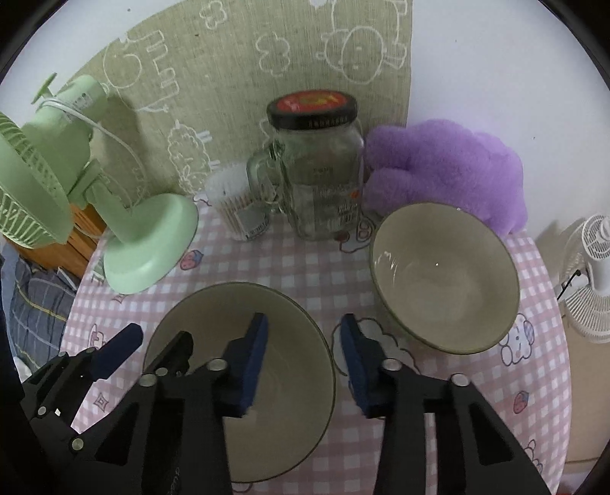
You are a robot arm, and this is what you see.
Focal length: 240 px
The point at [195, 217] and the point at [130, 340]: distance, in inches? Roughly 8.0 in in a straight line.
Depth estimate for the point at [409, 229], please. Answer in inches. 6.8 in from the camera.
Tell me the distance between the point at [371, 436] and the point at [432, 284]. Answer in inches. About 5.5 in, straight-line.
